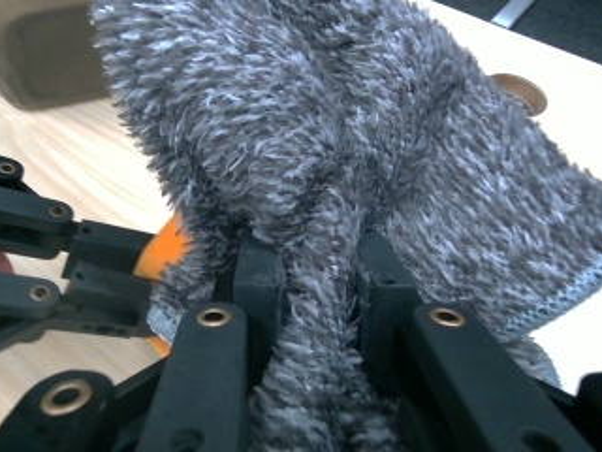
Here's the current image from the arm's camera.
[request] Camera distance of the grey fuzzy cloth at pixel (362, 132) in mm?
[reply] 93
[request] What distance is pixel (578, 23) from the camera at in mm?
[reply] 1604
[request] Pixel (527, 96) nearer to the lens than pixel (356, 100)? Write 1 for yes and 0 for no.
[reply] 0
